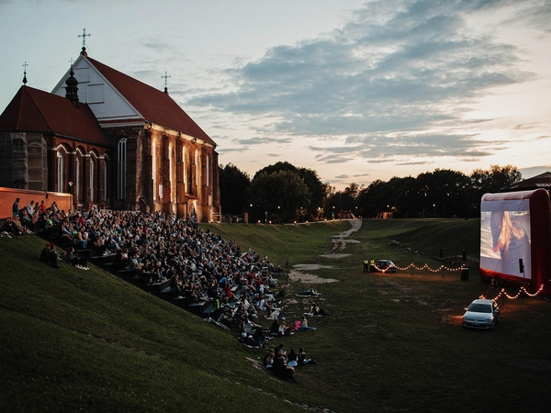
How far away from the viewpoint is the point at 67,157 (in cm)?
4707

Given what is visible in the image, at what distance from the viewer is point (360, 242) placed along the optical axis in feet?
256

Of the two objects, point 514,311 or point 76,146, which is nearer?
point 514,311

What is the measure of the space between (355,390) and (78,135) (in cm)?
4197

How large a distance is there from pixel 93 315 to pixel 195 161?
5491cm

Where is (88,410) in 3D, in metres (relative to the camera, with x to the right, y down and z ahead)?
(-3.37, 3.69, 8.79)

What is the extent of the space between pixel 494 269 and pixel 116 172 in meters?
39.5

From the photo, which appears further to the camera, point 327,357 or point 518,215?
point 518,215

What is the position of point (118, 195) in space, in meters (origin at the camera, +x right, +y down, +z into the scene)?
(-17.66, -1.28, 54.60)

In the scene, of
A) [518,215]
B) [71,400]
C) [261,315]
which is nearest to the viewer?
[71,400]

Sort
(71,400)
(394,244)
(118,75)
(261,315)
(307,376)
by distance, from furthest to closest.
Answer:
(394,244) > (118,75) > (261,315) > (307,376) > (71,400)

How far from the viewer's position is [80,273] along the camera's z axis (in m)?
19.6

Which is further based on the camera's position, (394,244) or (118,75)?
(394,244)

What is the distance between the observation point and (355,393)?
1469cm

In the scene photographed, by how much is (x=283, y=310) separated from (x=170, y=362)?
548 inches

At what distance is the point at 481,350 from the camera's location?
18942 millimetres

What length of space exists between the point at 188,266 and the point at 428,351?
13.7 meters

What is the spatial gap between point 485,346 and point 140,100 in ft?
163

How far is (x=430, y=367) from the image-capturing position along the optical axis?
16863 mm

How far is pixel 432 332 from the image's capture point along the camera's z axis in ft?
70.8

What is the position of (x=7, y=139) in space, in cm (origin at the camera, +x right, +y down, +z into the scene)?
(-2346, -583, 4256)

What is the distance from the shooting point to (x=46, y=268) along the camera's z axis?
18348 mm

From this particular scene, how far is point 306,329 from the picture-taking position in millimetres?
22441
